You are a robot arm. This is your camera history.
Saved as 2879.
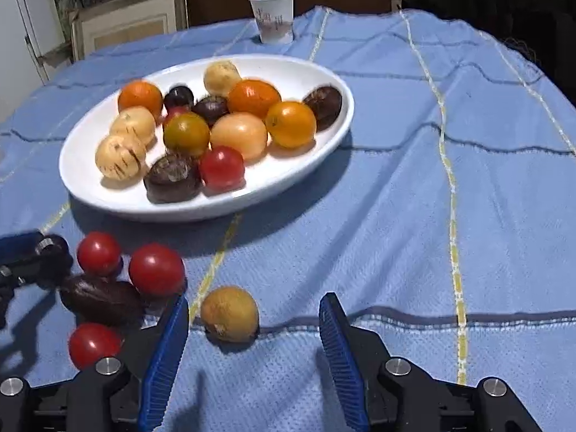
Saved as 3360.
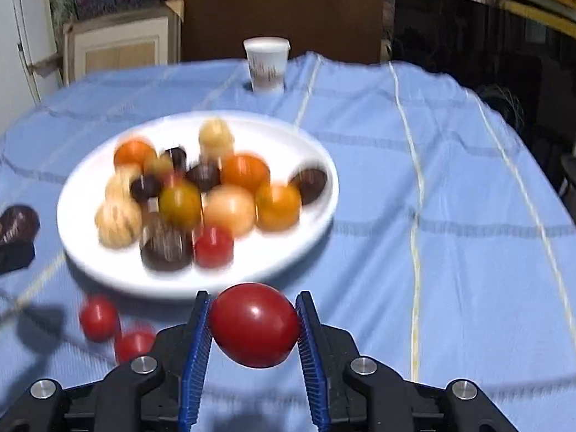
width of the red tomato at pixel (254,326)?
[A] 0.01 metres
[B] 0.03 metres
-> [B]
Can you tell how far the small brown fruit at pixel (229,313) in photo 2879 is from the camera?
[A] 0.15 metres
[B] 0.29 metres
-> [A]
